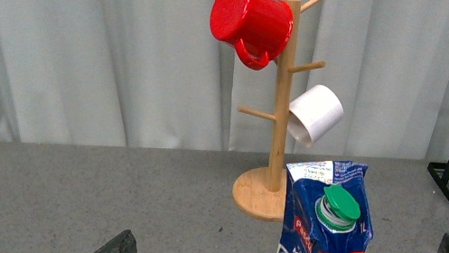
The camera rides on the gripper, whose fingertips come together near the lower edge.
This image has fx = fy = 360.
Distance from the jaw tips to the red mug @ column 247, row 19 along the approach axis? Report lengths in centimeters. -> Approximately 32.8 centimeters
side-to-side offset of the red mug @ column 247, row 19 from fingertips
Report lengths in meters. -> 0.013 meters left
